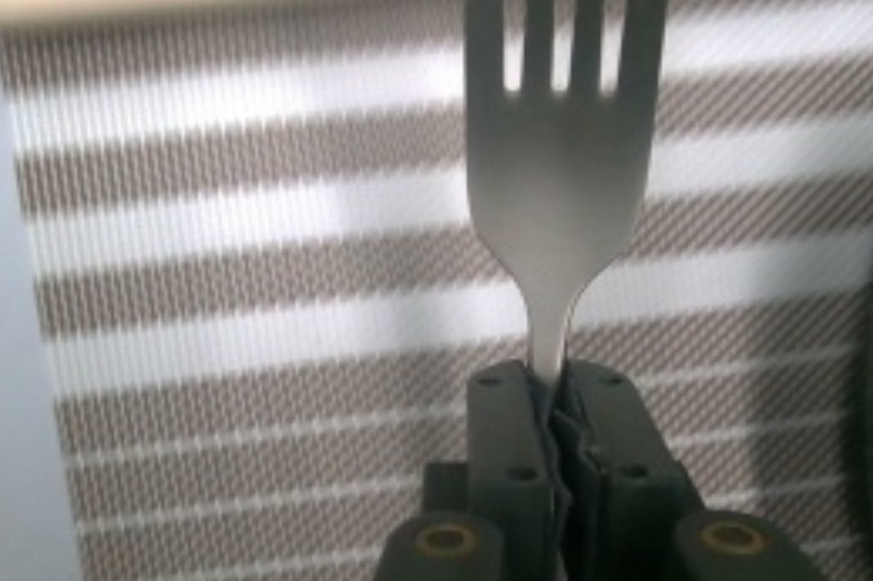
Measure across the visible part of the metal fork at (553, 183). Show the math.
Physical size ~ 2.4 cm
Edges: (468, 183), (642, 183)
Size in pixels = 642 - 468 = 174 px
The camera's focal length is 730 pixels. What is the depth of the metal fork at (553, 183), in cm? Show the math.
Depth = focal length * physical size / size in pixels = 730 * 2.4 / 174 = 10.1 cm
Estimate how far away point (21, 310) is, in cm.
13.5
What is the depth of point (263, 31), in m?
0.134
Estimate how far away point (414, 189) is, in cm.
13.7
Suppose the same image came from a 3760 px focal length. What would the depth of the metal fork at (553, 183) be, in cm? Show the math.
Depth = focal length * physical size / size in pixels = 3760 * 2.4 / 174 = 51.9 cm
